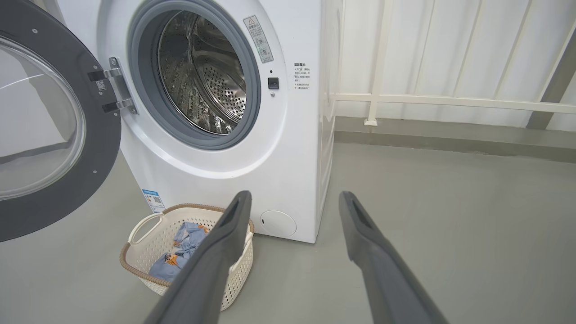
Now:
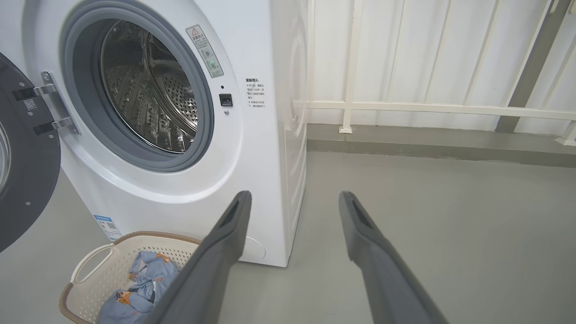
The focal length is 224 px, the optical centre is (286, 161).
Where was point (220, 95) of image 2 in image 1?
[268, 79]
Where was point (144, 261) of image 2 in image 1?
[187, 231]
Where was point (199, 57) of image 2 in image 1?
[252, 44]
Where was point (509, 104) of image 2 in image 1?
[542, 99]
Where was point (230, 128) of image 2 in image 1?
[274, 110]
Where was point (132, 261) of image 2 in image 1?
[177, 230]
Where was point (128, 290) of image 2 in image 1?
[175, 253]
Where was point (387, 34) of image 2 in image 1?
[417, 28]
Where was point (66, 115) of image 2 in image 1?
[128, 96]
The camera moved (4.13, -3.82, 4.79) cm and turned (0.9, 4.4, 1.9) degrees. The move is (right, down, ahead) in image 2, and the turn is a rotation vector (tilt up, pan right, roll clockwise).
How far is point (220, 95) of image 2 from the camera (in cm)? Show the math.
Match in image 1: (268, 79)
Lens distortion: small
Corrected for the turn = (268, 79) rotated by (-0.9, -4.4, -1.9) degrees = (248, 83)
Parallax in x = 248 − 220 = 28 px
Pixels from centre = 248 − 286 = -38 px
Depth = (focal length × move right − pixels from centre × move ahead) / parallax = (224 × 4.13 − (-38) × 4.79) / 28 = (925.12 − (-182.02)) / 28 = 1107.14 / 28 = 39.5 cm
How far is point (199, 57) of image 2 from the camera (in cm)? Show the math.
Match in image 1: (252, 44)
Lens distortion: small
Corrected for the turn = (252, 44) rotated by (-0.9, -4.4, -1.9) degrees = (231, 48)
Parallax in x = 231 − 199 = 32 px
Pixels from centre = 231 − 286 = -55 px
Depth = (focal length × move right − pixels from centre × move ahead) / parallax = (224 × 4.13 − (-55) × 4.79) / 32 = (925.12 − (-263.45)) / 32 = 1188.57 / 32 = 37.1 cm
